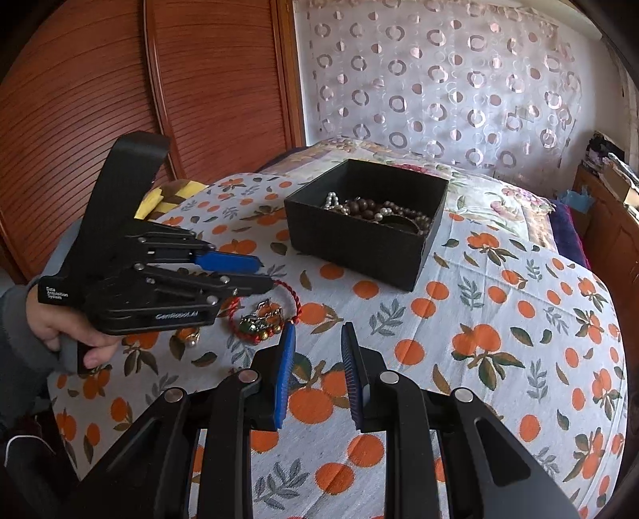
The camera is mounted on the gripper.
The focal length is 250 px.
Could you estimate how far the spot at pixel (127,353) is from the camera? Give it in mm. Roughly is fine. Its depth is about 163 millimetres.
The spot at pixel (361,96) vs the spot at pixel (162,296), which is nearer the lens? The spot at pixel (162,296) is the nearer one.
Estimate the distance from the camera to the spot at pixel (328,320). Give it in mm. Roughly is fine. Roughly 183 millimetres.
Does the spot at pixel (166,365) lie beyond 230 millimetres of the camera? No.
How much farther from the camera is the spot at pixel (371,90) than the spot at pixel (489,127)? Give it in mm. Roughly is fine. I'd say 306 millimetres.
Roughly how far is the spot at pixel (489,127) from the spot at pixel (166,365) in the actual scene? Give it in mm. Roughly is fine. They're about 2147 millimetres apart.
